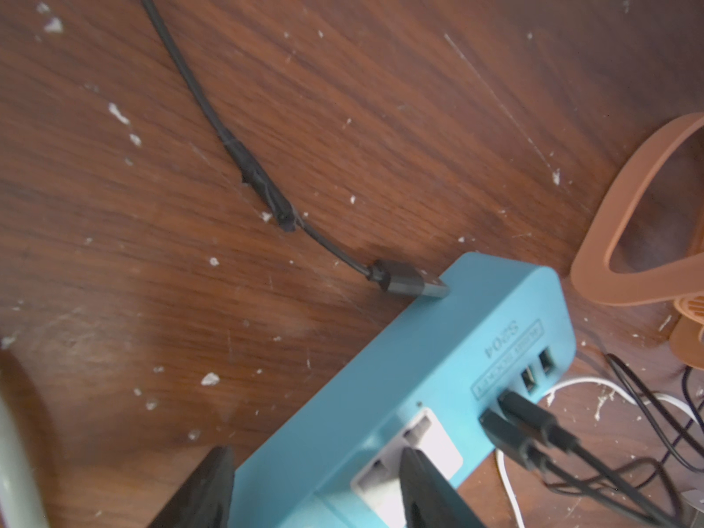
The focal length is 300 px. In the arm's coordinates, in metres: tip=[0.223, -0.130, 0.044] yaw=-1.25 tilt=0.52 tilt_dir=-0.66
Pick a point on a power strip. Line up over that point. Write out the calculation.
Power strip: at (487, 339)
Spot straight below the gripper: (313, 442)
Offset right in the picture ≈ 0.058 m
Offset up in the picture ≈ 0.029 m
Picture right, in the arm's axes = (cos(yaw), sin(yaw)) = (cos(-1.25), sin(-1.25)) = (0.315, -0.949)
Picture up, in the arm's axes = (-sin(yaw), cos(yaw)) = (0.949, 0.315)
Move = offset right × picture right + offset up × picture up = 0.058 × (0.315, -0.949) + 0.029 × (0.949, 0.315) = (0.046, -0.046) m
New position = tip + move = (0.223, -0.130) + (0.046, -0.046) = (0.269, -0.176) m
Distance to move = √(0.046² + (-0.046)²) = 0.065 m
Lined up to begin with (within 0.02 m)? 0.065 ≥ 0.02, so no
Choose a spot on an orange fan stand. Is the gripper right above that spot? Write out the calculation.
Orange fan stand: at (663, 283)
Spot straight below the gripper: (313, 442)
Offset right in the picture ≈ 0.146 m
Offset up in the picture ≈ 0.042 m
Picture right, in the arm's axes = (cos(yaw), sin(yaw)) = (cos(-1.25), sin(-1.25)) = (0.315, -0.949)
Picture up, in the arm's axes = (-sin(yaw), cos(yaw)) = (0.949, 0.315)
Move = offset right × picture right + offset up × picture up = 0.146 × (0.315, -0.949) + 0.042 × (0.949, 0.315) = (0.086, -0.125) m
New position = tip + move = (0.223, -0.130) + (0.086, -0.125) = (0.309, -0.255) m
Distance to move = √(0.086² + (-0.125)²) = 0.152 m
Lined up (within 0.02 m)? 0.152 ≥ 0.02, so no
